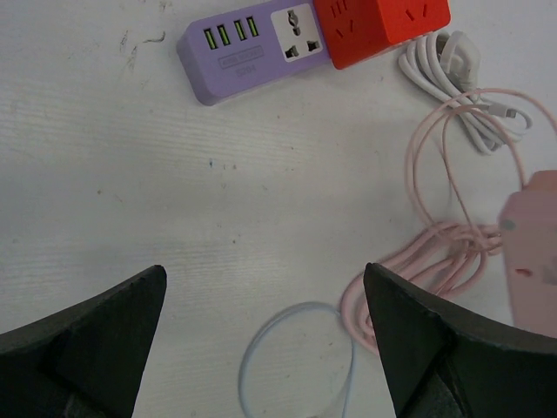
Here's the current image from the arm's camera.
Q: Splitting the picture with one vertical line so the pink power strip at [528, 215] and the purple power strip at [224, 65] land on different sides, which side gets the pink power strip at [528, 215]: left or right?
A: Right
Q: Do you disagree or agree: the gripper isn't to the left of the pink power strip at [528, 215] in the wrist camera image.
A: Disagree
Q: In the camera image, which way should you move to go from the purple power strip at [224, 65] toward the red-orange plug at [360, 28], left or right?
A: Right
